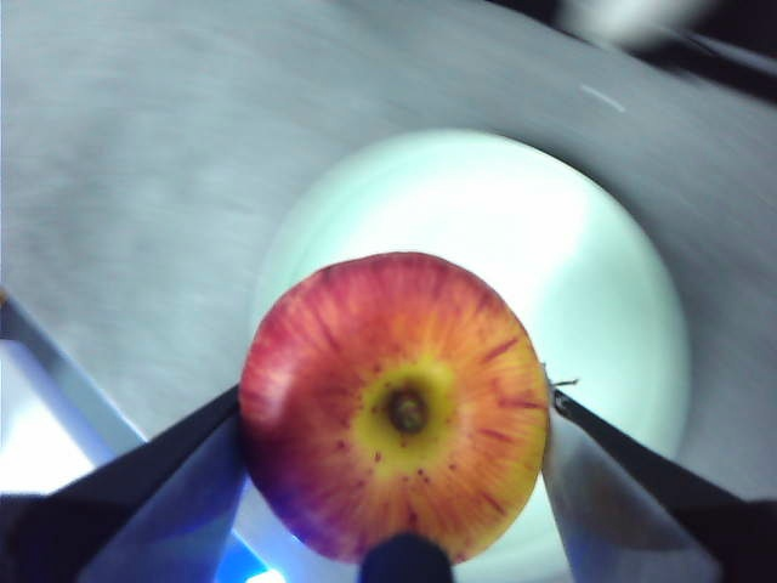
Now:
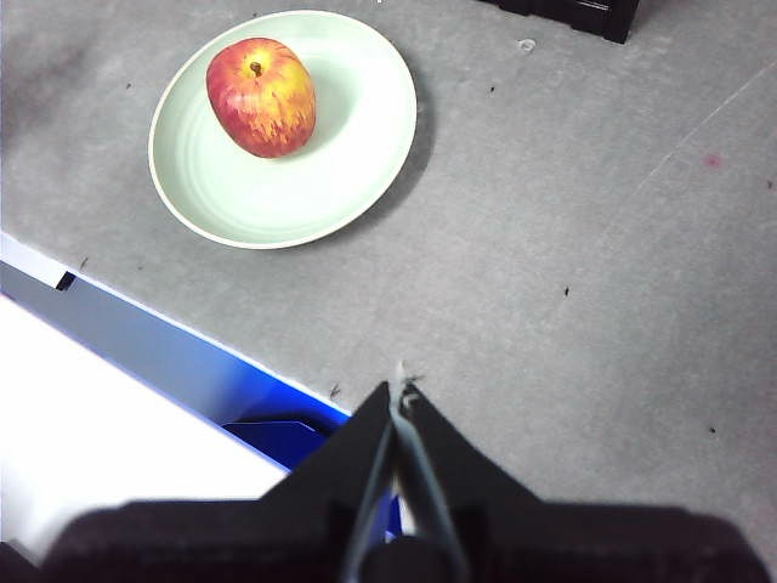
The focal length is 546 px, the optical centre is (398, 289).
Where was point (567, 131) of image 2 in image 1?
out of view
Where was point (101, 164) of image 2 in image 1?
[207, 326]
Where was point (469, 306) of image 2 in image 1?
out of view
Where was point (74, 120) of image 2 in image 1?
[178, 254]
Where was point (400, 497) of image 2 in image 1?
on the gripper
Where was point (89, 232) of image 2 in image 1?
hidden
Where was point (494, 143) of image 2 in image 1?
out of view
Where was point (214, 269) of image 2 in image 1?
hidden
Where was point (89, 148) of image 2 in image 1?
[194, 299]
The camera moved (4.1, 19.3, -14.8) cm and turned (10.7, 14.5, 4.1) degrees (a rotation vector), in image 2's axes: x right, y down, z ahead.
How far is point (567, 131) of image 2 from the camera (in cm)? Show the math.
Same point in image 1: out of view, so can't triangulate
Depth by eye: about 38.8 cm
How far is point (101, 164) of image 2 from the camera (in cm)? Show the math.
Same point in image 1: (207, 326)
Lens distortion: small
Without the rotation = (207, 326) rotated by (-10.7, -14.5, -4.1) degrees = (29, 466)
Parallax in y = 466 - 164 = 302 px
Pixels from centre = 466 - 289 = 177 px
Depth = (focal length * move down - pixels from centre * move ahead) / parallax = (546 * 19.3 - 177 * (-14.8)) / 302 = (10537.8 - (-2619.6)) / 302 = 13157.4 / 302 = 43.6 cm
